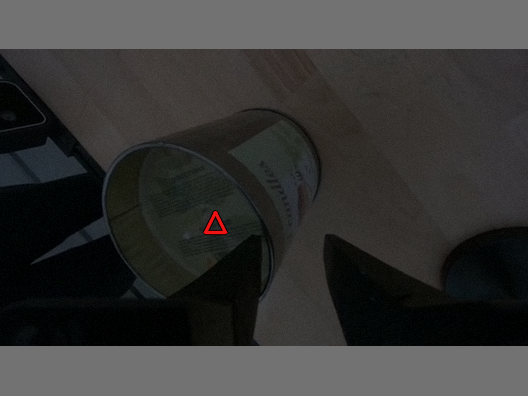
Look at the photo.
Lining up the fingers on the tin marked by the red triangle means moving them 1.3 in to the left and 0.1 in up.
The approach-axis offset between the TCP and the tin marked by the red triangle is 0.6 in.
